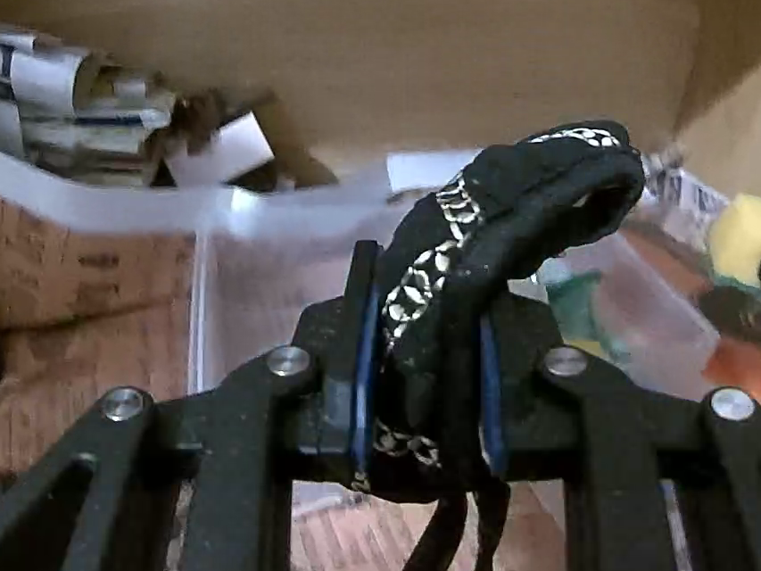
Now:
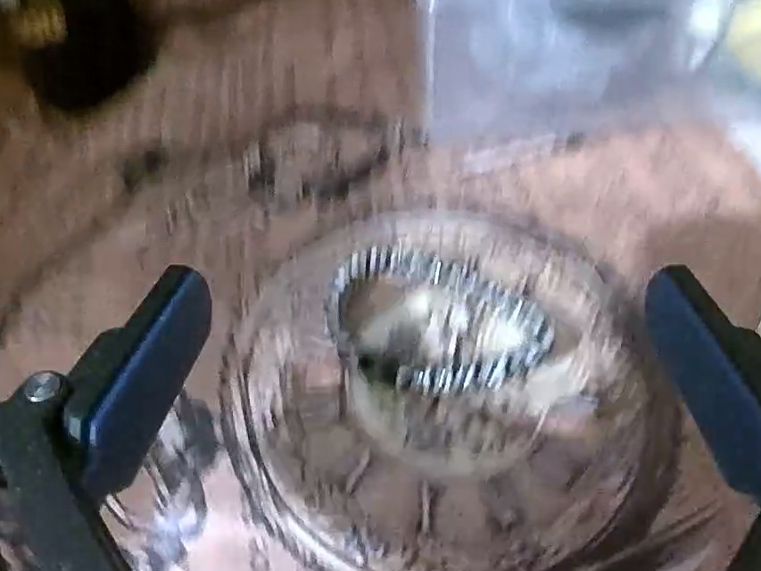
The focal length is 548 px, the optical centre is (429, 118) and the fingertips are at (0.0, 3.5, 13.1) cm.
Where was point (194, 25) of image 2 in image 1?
[34, 339]
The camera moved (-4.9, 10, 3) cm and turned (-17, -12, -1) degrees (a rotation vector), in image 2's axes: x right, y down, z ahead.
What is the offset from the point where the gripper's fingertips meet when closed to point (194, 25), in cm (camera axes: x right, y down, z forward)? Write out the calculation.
In image 1: (34, 339)
Lens distortion: too large to triangulate
Estimated depth ≈ 29.1 cm
Right of the camera ≈ -13.5 cm
Down from the camera ≈ -5.4 cm
From the fingertips = (right, down, depth) - fingertips = (-13.5, -5.4, 29.1) - (0.0, 3.5, 13.1) = (-13.5, -8.9, 16.0) cm
Between the fingers? no
